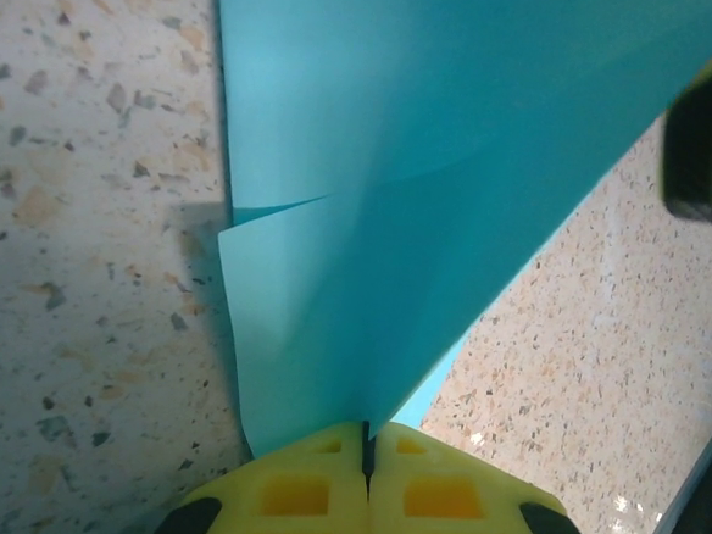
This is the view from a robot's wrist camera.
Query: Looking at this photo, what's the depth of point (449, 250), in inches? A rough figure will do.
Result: 4 in, roughly.
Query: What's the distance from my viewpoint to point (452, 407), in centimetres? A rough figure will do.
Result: It's about 12 cm away.
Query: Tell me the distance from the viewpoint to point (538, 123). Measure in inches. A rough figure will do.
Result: Maybe 4 in.
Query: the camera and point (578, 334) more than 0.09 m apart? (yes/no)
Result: Yes
